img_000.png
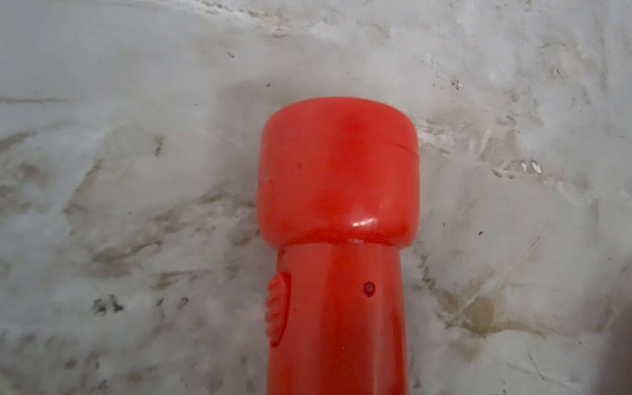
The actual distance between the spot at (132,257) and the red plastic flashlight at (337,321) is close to 0.067 metres.
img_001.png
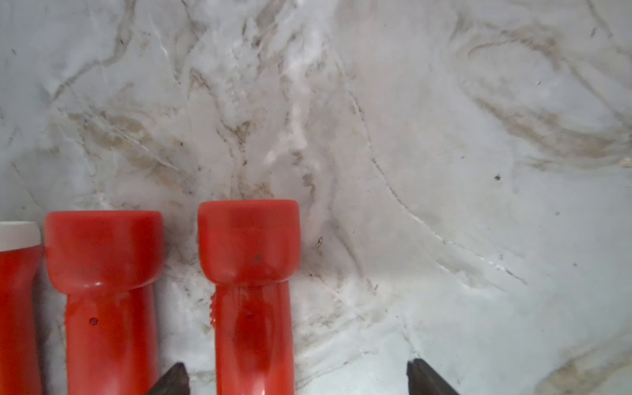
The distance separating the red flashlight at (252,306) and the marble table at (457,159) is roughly 0.125 metres.
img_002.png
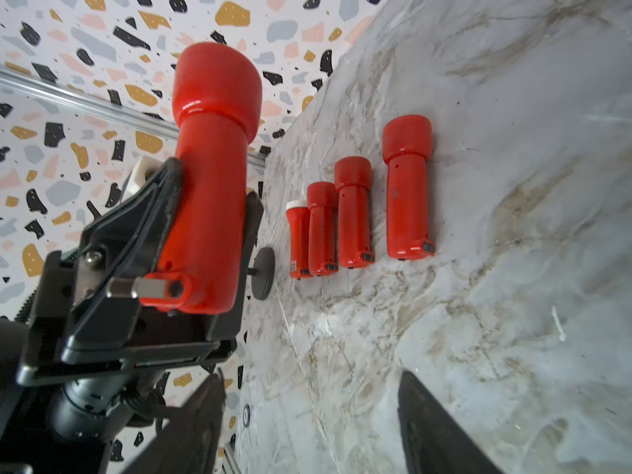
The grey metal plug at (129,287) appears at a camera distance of 0.106 metres.
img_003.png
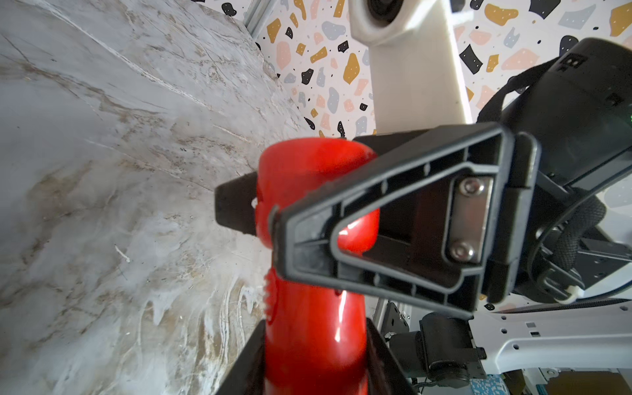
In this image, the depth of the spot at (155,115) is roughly 0.287 metres.
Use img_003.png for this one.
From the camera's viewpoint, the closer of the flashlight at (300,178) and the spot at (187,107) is the flashlight at (300,178).
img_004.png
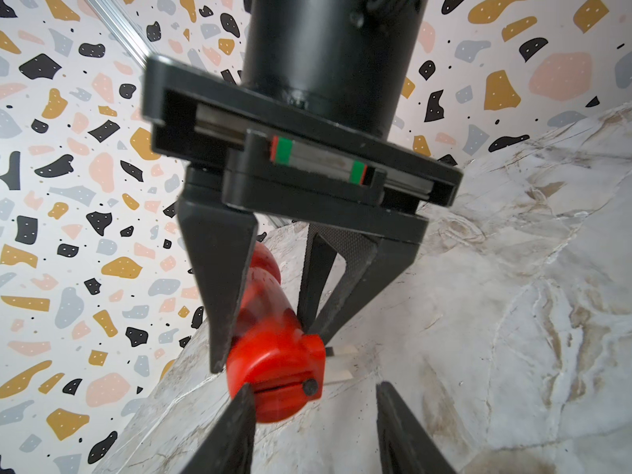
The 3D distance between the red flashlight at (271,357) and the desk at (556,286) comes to 0.220 metres.
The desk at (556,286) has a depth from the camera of 0.196 metres.
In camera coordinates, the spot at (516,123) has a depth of 0.392 metres.
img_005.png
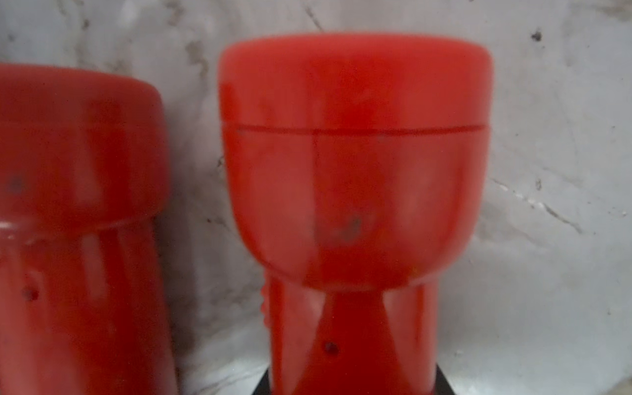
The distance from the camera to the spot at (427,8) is 0.091 metres.
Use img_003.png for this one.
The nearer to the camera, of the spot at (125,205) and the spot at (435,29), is the spot at (435,29).
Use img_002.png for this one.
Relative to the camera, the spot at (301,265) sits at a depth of 0.407 metres.
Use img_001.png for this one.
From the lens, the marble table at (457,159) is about 0.150 metres away.
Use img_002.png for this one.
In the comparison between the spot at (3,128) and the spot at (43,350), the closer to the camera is the spot at (43,350).
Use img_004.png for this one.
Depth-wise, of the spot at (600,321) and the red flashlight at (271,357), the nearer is the red flashlight at (271,357).
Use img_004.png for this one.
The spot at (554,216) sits 0.238 metres from the camera.
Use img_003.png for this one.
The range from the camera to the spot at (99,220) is 0.202 metres.
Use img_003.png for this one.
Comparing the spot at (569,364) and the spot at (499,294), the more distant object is the spot at (569,364).
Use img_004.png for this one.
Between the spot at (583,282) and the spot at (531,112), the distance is 0.292 metres.
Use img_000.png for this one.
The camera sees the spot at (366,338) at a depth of 0.086 metres.
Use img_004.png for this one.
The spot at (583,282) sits 0.188 metres from the camera.
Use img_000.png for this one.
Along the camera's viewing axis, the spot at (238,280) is 0.120 metres out.
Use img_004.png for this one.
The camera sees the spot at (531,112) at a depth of 0.377 metres.
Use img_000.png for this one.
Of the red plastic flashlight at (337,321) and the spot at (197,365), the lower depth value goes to the red plastic flashlight at (337,321).
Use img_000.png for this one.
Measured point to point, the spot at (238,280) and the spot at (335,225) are 0.046 metres apart.
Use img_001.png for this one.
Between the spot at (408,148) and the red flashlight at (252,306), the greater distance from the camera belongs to the spot at (408,148).
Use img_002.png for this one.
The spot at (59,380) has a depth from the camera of 0.115 metres.
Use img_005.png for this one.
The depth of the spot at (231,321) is 0.111 metres.
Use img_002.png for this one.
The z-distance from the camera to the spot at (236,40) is 0.478 metres.
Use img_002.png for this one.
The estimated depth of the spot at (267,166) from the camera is 0.764 metres.
